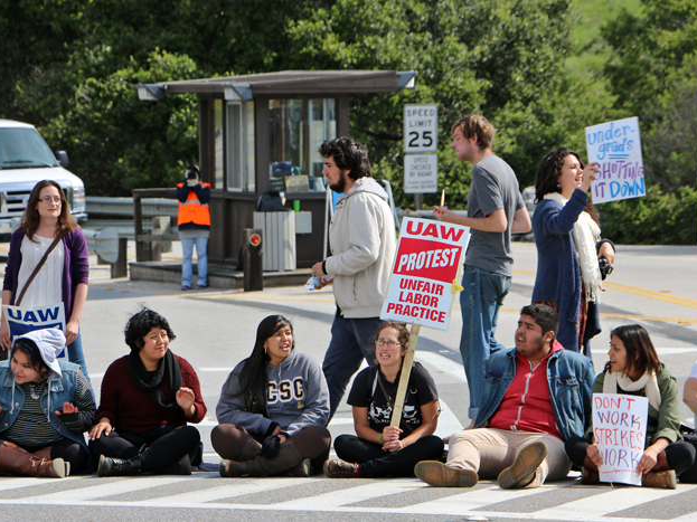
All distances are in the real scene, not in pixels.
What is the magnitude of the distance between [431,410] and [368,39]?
122 feet

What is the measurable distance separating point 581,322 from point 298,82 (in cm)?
1534

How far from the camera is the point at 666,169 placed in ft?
170

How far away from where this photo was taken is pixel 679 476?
37.9 feet

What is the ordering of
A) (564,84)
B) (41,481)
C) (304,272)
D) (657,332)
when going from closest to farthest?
1. (41,481)
2. (657,332)
3. (304,272)
4. (564,84)

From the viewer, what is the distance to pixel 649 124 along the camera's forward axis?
5754cm

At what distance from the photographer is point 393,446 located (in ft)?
39.4

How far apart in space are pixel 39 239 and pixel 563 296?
3543 millimetres

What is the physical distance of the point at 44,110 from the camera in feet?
173

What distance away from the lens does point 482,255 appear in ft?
42.7

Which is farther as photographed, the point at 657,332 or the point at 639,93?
the point at 639,93

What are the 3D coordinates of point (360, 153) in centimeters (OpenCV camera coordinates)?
(8, -68, 1292)

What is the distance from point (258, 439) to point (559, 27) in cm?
4727

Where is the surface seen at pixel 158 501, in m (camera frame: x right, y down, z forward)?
(-1.00, 1.26, 10.74)

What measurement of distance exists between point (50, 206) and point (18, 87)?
4225 cm

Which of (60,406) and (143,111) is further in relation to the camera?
(143,111)

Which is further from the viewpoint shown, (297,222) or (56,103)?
(56,103)

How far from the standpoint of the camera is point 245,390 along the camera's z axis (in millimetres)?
12698

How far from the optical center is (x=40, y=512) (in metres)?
10.2

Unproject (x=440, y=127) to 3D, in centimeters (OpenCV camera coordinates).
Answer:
(235, -342, 5274)

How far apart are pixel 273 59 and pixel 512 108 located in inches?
284

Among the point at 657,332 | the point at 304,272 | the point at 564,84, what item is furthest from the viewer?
the point at 564,84

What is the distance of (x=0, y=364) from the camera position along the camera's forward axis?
12826 mm
